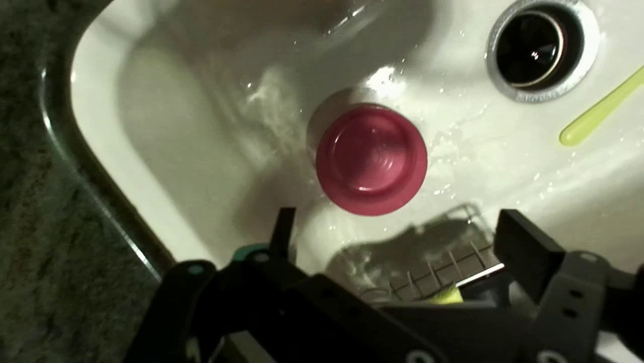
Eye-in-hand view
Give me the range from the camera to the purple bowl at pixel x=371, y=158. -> 42.0 centimeters
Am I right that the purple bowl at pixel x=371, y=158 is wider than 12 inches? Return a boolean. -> false
